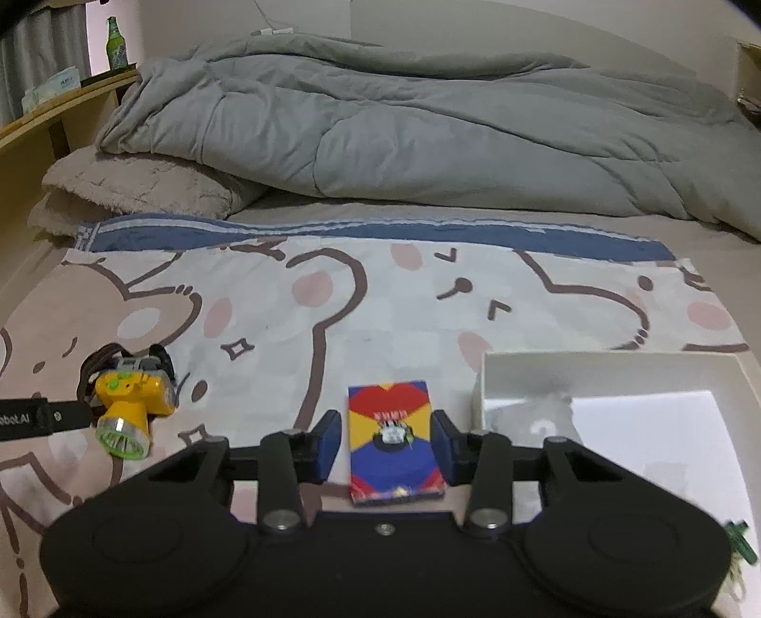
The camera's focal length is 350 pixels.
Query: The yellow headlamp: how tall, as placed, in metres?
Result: 0.047 meters
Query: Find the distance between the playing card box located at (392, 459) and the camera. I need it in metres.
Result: 0.217 meters
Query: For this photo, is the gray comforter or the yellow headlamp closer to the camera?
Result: The yellow headlamp
